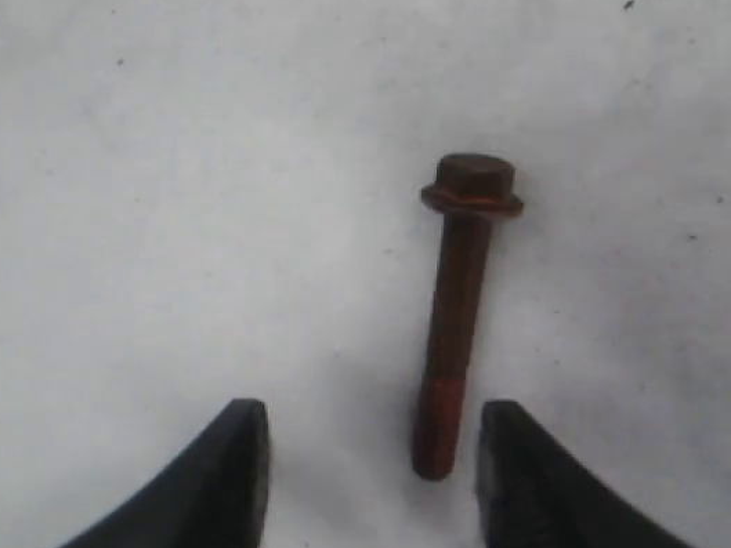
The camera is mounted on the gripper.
If I'm looking through this camera, how far away is the white bench located at (144, 167)? Answer: around 14.4 centimetres
Give me the range from the camera to the rusty brown hex-head bolt located at (459, 319). Answer: around 14.3 centimetres
How far back from the lens is the spot at (636, 126)? Answer: around 13.6 centimetres
Which has more distance from the camera: the spot at (413, 98) or the spot at (50, 487)? Answer: the spot at (50, 487)
How far does the spot at (21, 181) lie from the point of view of this shot? Answer: around 14.7 centimetres
Determine the distance from the rusty brown hex-head bolt located at (459, 319) to the spot at (144, 236). Answer: around 7.1 centimetres
For this image, determine the depth of the spot at (207, 199). Answer: around 14.6 centimetres
Estimate the distance that separates the spot at (50, 487) and the white bench located at (144, 167). Answer: around 8.6 centimetres
